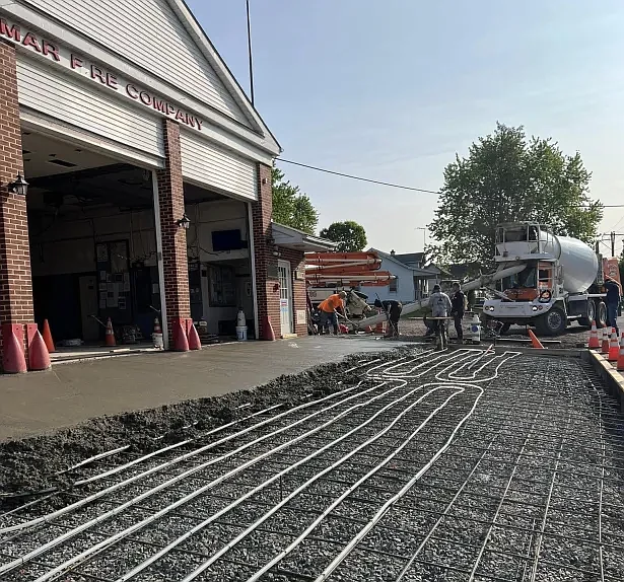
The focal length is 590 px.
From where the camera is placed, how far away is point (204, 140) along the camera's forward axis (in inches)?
503

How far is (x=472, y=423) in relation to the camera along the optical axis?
6.26m

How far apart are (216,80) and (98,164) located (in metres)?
3.30

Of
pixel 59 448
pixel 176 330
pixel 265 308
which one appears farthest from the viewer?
pixel 265 308

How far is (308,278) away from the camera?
23.5m

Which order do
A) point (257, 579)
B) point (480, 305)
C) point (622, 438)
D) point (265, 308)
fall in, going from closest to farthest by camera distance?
1. point (257, 579)
2. point (622, 438)
3. point (265, 308)
4. point (480, 305)

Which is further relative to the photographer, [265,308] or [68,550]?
[265,308]

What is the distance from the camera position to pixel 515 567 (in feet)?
9.97

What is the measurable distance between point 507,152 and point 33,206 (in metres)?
34.2

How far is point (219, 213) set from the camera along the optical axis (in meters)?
15.8

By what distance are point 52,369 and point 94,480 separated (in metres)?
4.30

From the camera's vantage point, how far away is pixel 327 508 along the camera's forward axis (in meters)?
3.78

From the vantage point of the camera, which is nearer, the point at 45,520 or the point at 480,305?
the point at 45,520

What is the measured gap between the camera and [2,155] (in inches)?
300

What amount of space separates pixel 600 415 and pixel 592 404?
70cm

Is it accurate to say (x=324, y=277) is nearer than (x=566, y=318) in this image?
No

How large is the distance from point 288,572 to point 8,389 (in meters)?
4.70

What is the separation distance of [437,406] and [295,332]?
991 cm

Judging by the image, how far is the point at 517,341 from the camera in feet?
56.3

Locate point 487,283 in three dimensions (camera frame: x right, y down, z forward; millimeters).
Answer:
(6068, -263, 20312)

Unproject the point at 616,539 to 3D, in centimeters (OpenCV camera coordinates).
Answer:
(177, 145, 341)

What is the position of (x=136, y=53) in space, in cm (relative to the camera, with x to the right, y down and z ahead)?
(-317, -430, 1061)

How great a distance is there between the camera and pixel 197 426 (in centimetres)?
572
